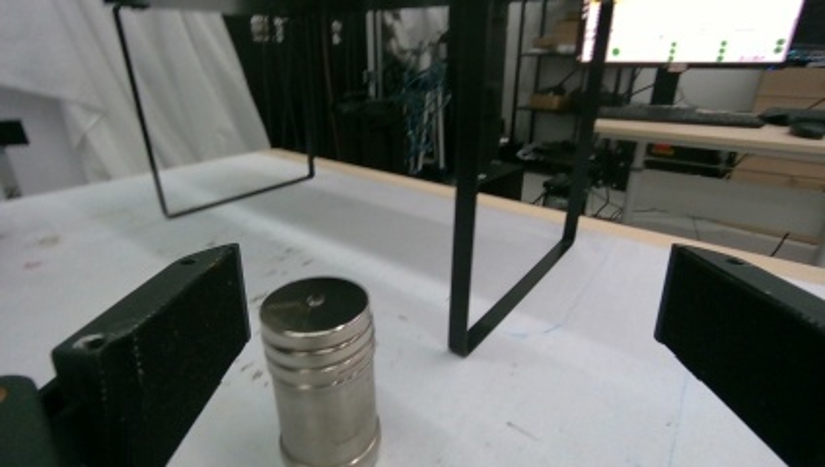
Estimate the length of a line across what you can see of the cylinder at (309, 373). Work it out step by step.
Real size ≈ 3.5 cm
Edge pixels: (270, 375), (371, 370)
Size in the image = √((371 − 270)² + (375 − 370)²) = 101 px
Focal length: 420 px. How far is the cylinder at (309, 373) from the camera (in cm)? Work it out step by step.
Depth = focal length × real size / size in the image = 420 × 3.5 / 101 = 14.6 cm
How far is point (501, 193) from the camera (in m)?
1.85
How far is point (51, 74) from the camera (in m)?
1.44
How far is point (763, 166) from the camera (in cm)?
194.2
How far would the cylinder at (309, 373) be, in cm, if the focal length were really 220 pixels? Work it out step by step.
Depth = focal length × real size / size in the image = 220 × 3.5 / 101 = 7.6 cm
